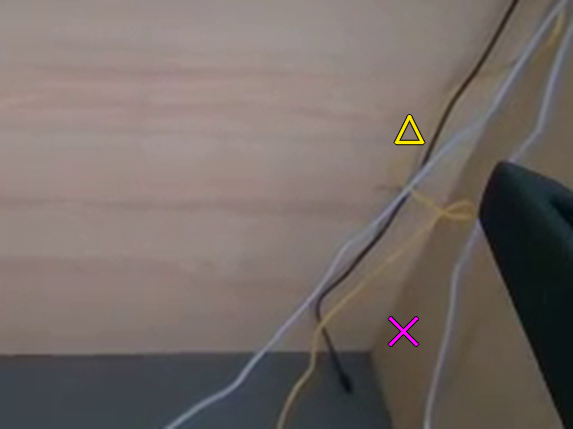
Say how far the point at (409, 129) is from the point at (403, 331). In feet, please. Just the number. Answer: 1.1
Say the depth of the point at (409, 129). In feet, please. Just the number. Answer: 3.5
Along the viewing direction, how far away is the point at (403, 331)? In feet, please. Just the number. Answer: 4.2
